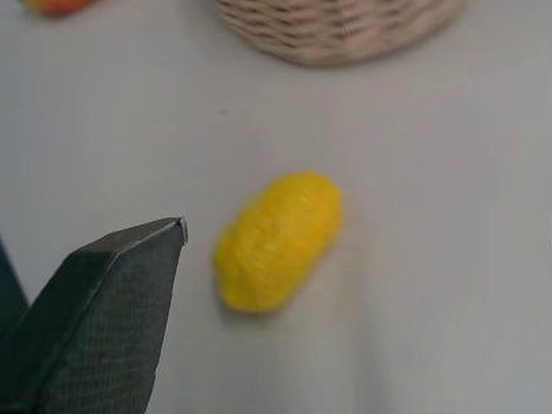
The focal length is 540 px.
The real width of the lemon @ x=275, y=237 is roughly 4 cm.
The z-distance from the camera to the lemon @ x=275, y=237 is 24 cm.
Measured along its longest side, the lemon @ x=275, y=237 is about 8 cm.
